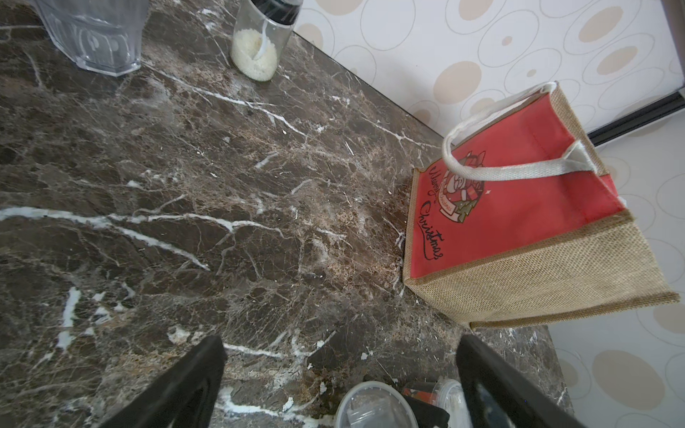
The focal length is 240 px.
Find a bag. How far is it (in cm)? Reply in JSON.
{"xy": [529, 248], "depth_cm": 25.6}
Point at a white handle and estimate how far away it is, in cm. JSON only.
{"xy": [574, 161], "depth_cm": 23.3}
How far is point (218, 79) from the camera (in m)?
0.313
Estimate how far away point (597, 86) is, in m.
0.559
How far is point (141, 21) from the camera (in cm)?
23.1
